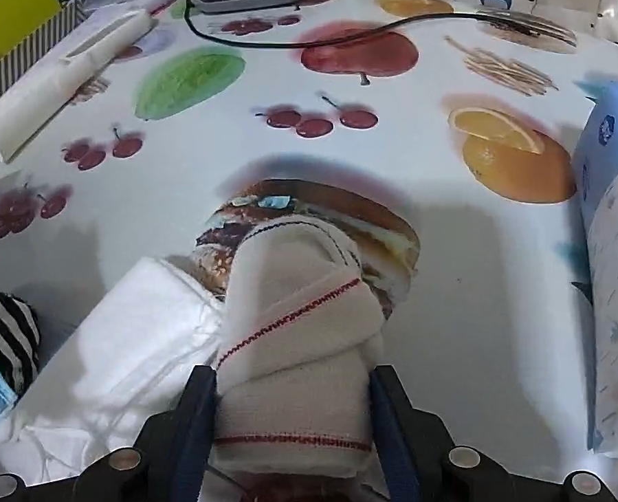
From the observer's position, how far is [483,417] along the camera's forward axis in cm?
12.5

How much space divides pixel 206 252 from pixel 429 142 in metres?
0.123

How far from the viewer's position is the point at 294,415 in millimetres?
96

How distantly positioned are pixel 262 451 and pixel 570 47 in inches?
14.24

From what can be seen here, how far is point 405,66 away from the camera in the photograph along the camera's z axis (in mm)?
256

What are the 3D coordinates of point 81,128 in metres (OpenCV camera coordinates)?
(-0.161, -0.090, 0.262)

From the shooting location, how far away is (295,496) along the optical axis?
0.385ft

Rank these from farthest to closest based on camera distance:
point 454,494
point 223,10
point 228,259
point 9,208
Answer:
1. point 223,10
2. point 9,208
3. point 228,259
4. point 454,494

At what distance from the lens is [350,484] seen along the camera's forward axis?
118mm

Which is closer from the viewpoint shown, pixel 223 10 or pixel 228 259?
pixel 228 259

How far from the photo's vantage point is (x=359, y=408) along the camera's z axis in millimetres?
102

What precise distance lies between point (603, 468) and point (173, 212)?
213 millimetres

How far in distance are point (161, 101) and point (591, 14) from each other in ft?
1.594

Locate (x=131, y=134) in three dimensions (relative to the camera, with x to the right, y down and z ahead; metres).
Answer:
(-0.111, -0.075, 0.245)

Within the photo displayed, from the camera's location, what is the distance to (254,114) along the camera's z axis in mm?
238

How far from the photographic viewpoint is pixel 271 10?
345 mm

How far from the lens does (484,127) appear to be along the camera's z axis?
21.1cm

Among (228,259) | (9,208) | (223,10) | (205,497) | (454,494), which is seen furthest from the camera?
(223,10)

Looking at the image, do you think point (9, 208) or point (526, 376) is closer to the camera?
point (526, 376)

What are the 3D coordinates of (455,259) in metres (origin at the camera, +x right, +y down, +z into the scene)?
(0.059, 0.003, 0.163)

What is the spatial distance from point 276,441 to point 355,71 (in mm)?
233

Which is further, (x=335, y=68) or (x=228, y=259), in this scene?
(x=335, y=68)

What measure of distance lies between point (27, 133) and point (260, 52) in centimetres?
18.8
